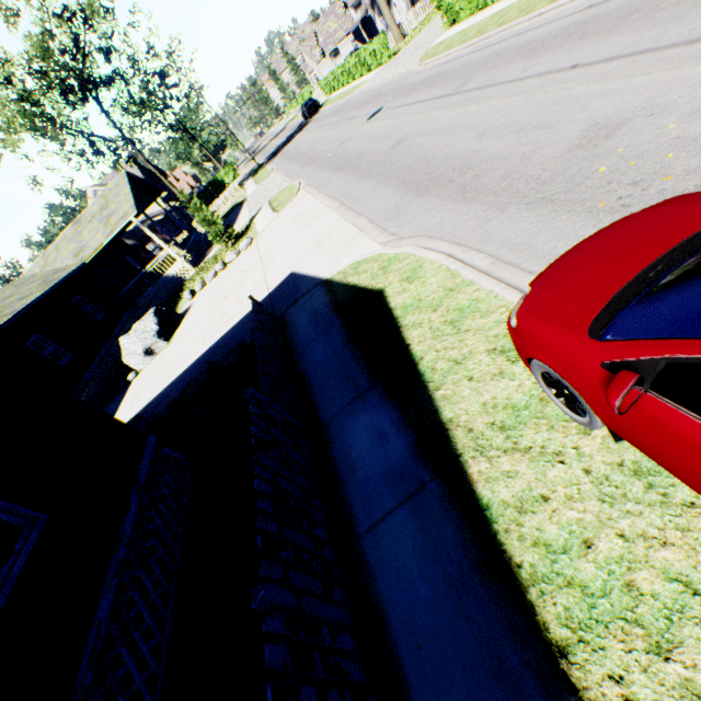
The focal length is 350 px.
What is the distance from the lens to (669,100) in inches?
199

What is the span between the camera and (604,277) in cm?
258

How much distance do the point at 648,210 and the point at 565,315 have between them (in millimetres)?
1328

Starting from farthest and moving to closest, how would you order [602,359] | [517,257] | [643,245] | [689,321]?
[517,257], [643,245], [602,359], [689,321]

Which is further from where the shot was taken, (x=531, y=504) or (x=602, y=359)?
(x=531, y=504)

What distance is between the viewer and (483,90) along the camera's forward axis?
10219mm

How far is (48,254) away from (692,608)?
32.0 metres

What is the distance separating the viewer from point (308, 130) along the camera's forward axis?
3462 centimetres

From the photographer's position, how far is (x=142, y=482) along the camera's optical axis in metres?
5.51

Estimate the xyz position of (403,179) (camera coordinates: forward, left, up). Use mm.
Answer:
(9680, -1467, 4734)

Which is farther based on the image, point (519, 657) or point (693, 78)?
point (693, 78)

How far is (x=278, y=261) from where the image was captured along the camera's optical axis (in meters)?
12.2

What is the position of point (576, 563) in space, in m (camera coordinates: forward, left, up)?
(2.48, -1.60, -1.51)

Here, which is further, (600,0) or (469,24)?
(469,24)

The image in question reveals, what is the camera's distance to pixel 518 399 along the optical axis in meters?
3.52

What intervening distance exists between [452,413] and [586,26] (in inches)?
424

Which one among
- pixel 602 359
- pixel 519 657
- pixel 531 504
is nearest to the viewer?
pixel 602 359

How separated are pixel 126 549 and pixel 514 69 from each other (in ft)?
45.3

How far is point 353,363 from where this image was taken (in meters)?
5.64

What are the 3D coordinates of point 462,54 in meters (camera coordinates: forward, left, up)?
(14.71, -4.71, 12.44)

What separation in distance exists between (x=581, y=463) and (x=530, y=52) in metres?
12.0

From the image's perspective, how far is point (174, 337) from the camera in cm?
1478

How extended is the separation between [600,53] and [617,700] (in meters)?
10.3
